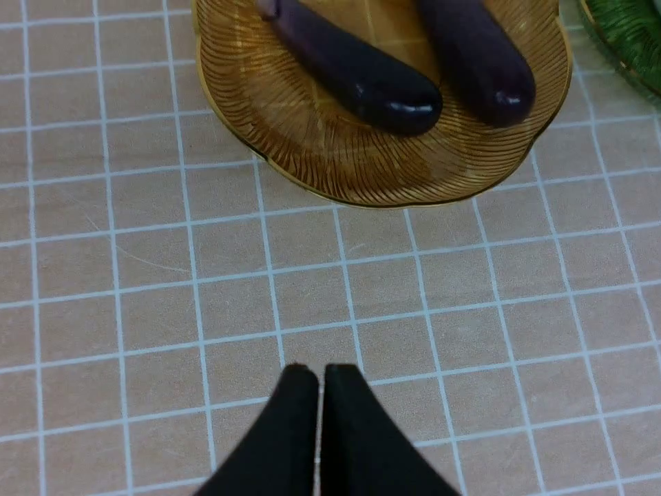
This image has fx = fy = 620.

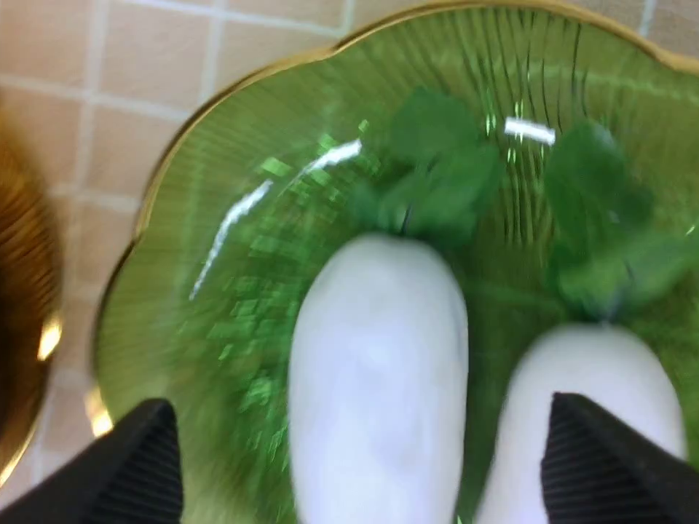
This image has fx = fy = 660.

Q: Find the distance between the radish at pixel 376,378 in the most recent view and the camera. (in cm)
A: 17.5
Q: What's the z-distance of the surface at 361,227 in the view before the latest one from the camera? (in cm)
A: 40.7
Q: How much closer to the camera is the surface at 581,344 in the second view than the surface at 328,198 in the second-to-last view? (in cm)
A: 19.0
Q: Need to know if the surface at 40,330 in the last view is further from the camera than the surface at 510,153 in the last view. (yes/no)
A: Yes
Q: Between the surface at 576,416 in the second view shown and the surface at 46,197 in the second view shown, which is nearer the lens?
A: surface at 576,416 in the second view shown
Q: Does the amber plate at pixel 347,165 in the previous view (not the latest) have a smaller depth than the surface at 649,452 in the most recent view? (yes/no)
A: No
